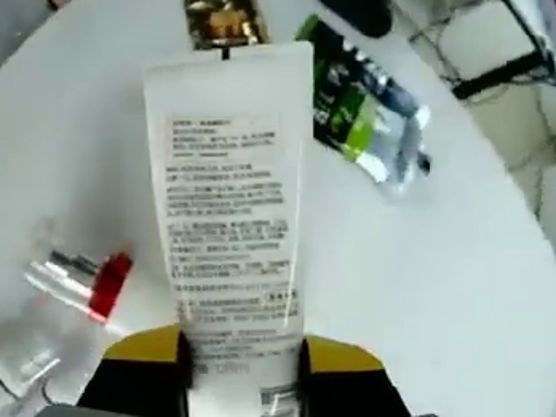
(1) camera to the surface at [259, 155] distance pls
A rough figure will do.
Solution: Around 11 centimeters.
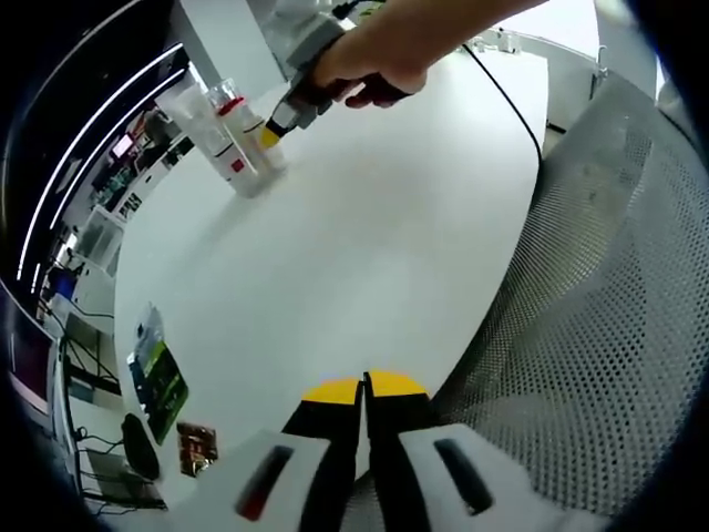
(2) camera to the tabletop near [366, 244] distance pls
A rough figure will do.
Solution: Around 19 centimeters.
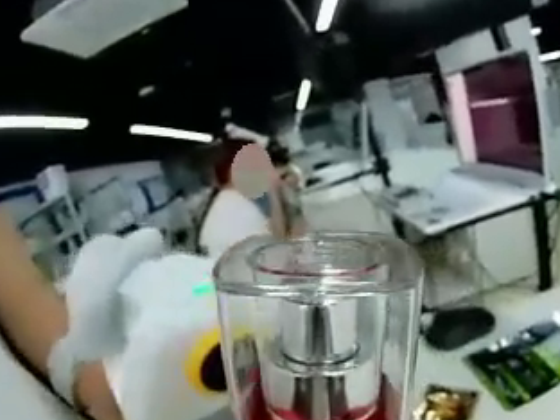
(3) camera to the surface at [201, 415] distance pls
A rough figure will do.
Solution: Around 11 centimeters.
